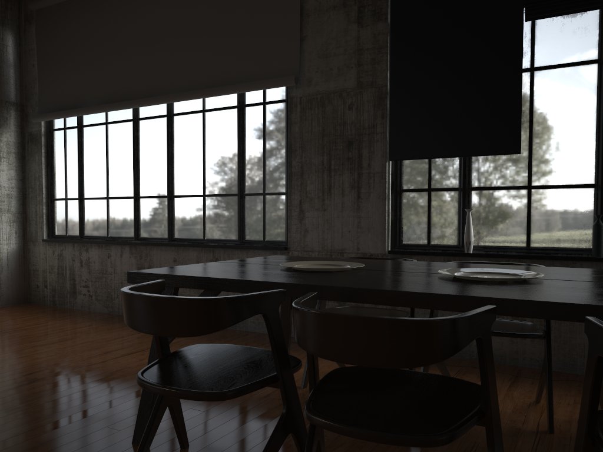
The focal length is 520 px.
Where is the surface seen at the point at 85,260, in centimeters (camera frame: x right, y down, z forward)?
(-307, 25, 742)

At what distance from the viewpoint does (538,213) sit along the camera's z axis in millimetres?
4621

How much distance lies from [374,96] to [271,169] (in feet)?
4.72

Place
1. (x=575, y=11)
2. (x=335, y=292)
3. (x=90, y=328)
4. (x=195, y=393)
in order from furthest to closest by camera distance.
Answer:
(x=90, y=328), (x=575, y=11), (x=335, y=292), (x=195, y=393)

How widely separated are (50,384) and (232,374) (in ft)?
7.98

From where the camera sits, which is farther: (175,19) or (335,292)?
(175,19)

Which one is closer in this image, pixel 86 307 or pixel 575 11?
pixel 575 11

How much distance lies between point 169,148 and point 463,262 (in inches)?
165

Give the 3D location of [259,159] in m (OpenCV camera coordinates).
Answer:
(-0.49, -0.97, 6.04)

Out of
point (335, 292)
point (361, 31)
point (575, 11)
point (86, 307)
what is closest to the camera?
point (335, 292)

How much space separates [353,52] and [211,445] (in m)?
4.00

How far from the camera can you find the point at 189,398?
7.23 feet

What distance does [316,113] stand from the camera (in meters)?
5.54

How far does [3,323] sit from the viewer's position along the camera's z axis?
21.2 ft

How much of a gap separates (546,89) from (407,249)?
6.16 feet

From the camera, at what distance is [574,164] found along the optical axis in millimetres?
4471

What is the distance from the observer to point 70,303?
24.9 ft

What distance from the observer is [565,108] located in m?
4.49

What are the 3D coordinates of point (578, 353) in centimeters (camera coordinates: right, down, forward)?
(234, 94, 442)

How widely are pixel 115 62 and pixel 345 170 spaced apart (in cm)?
370

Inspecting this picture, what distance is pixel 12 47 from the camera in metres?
7.77

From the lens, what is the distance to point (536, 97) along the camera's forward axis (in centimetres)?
459

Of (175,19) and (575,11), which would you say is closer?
(575,11)
